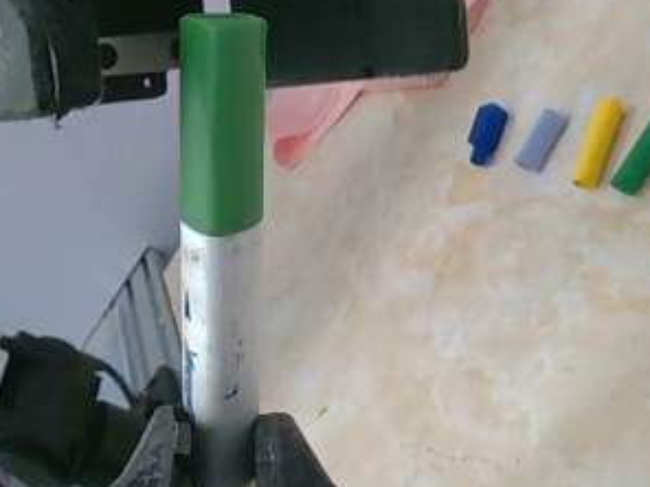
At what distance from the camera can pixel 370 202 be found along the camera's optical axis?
0.562 metres

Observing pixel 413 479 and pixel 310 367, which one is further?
pixel 310 367

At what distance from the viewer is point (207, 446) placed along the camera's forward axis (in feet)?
0.391

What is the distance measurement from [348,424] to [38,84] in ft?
1.250

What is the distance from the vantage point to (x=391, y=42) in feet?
0.525

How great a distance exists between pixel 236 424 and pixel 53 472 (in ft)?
1.489

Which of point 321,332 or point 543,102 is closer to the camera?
point 543,102

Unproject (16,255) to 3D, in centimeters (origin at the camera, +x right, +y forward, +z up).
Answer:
(-30.7, 83.9, -1.2)

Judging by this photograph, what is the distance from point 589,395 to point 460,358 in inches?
3.23

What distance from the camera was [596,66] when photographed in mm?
445

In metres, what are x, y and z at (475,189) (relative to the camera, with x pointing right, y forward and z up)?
(0.081, 0.477, 0.028)

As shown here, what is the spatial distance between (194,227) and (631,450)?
0.250 metres

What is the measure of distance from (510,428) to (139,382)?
430 mm

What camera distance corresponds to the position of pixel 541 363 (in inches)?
14.93

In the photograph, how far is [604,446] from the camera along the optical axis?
13.12 inches

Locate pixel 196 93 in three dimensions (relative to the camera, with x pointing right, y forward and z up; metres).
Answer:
(-0.018, 0.120, 0.021)

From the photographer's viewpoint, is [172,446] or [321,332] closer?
[172,446]

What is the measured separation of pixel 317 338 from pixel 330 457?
9.1 cm

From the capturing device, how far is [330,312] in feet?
1.764

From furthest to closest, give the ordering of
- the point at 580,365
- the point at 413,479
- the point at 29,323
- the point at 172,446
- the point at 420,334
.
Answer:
the point at 29,323 → the point at 420,334 → the point at 413,479 → the point at 580,365 → the point at 172,446

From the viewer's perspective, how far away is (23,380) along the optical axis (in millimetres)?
533

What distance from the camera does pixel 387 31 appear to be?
0.161m

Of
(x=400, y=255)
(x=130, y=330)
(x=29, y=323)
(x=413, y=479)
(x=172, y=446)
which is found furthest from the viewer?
(x=29, y=323)
